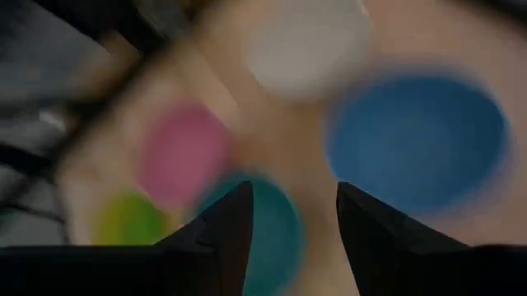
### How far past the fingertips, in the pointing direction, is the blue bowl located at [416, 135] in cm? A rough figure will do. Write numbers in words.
Seventeen centimetres.

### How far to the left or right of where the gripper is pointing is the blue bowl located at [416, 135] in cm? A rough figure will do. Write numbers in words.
Fourteen centimetres to the right.

